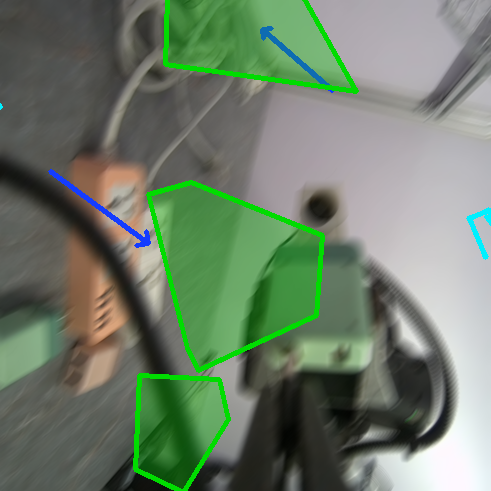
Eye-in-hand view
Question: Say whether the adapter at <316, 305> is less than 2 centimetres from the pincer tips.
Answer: no

